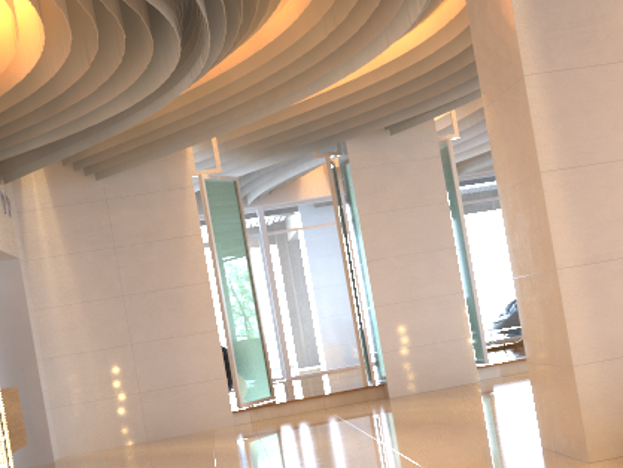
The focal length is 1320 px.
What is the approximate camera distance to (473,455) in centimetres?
973

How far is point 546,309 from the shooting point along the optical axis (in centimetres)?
868

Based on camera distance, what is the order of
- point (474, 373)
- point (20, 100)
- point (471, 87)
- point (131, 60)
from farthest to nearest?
point (474, 373)
point (471, 87)
point (20, 100)
point (131, 60)

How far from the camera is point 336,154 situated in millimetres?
18402

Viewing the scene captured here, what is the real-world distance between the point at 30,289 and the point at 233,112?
437 cm

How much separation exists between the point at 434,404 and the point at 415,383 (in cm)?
247

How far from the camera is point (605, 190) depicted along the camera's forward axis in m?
8.34

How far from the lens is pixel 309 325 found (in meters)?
25.4

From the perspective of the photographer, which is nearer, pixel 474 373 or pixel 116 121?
pixel 116 121

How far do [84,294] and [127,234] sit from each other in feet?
3.16

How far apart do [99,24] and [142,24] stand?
970 mm

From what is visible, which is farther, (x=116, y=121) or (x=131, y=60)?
(x=116, y=121)

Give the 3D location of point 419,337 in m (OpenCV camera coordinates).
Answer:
(1.46, 1.40, 17.82)

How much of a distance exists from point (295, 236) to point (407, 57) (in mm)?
10890

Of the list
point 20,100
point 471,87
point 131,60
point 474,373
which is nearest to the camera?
point 131,60

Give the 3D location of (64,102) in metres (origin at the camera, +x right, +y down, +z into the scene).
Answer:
(-2.40, -1.28, 13.48)

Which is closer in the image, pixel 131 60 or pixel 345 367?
pixel 131 60

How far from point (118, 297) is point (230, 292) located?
1484 millimetres

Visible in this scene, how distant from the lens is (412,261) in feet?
58.7

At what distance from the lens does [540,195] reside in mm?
8393

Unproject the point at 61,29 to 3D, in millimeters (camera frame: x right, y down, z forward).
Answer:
(-2160, -1783, 12046)

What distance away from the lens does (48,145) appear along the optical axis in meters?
15.7

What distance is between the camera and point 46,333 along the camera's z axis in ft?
58.2
